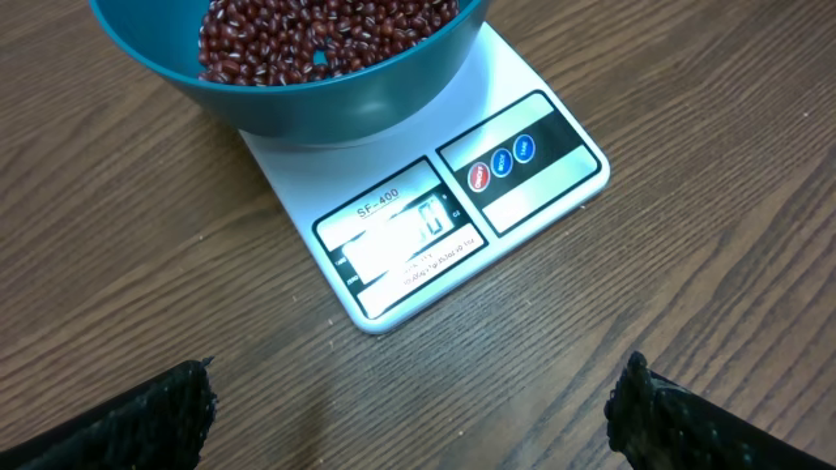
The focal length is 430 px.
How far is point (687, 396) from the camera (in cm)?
7.7
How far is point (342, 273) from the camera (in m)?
0.200
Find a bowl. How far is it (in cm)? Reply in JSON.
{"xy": [335, 110], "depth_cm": 15.2}
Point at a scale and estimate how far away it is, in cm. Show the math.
Position in the image: (413, 201)
Endpoints: (303, 239), (550, 91)
Apparent span = √((550 − 303)² + (239 − 91)²) = 288 px
True span ≈ 15.1 cm
Depth = focal length × true span / apparent span = 430 × 15.1 / 288 = 22.5 cm
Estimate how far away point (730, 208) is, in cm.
22.0
